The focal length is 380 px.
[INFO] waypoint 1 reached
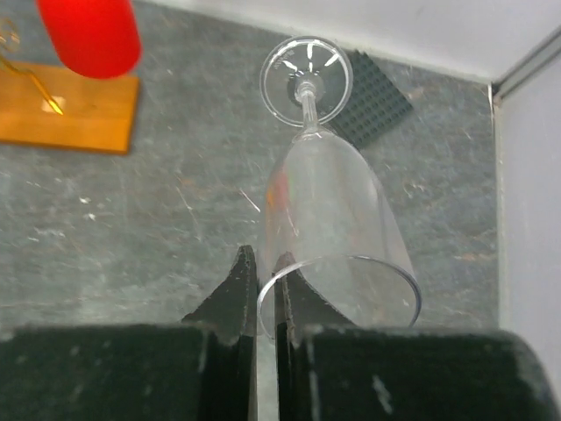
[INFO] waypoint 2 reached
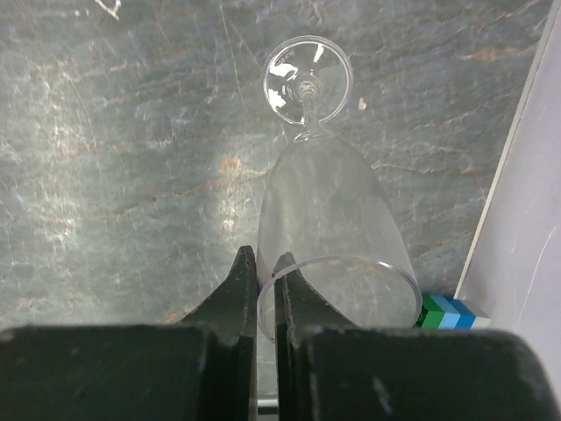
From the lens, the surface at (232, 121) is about 0.31 m away.
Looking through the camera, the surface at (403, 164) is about 0.35 m away.
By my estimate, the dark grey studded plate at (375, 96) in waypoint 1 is 0.61 m from the camera.
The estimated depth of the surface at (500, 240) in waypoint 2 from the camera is 0.40 m.
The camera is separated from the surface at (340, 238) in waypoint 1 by 0.11 m.
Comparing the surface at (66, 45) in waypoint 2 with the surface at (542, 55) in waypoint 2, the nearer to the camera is the surface at (66, 45) in waypoint 2.
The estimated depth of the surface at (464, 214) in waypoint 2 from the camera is 0.38 m.
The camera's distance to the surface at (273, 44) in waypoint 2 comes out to 0.29 m.
